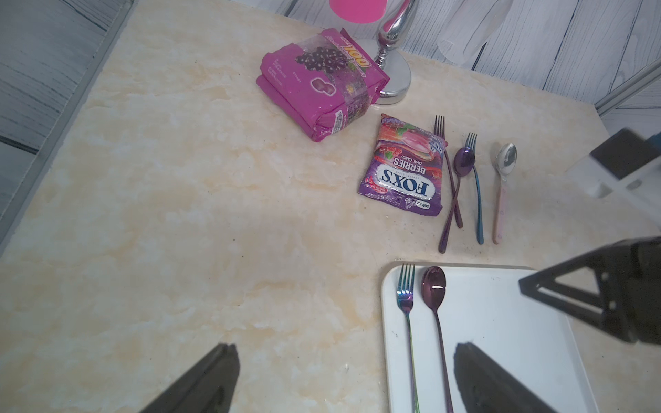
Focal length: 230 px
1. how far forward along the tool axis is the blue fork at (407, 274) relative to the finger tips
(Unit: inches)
7.0 in
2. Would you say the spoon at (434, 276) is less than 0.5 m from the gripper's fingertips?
yes
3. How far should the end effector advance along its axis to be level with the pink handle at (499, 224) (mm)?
283 mm
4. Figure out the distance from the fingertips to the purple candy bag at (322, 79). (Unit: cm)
32.7 cm
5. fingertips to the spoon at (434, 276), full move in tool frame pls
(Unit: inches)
5.2 in to the right / 4.7 in down / 7.0 in forward
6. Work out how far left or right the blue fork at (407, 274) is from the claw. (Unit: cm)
9.5 cm to the right
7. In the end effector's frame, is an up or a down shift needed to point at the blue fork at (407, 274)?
down
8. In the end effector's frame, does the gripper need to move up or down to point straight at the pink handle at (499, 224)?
down
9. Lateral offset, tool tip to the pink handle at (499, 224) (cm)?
28.0 cm to the right
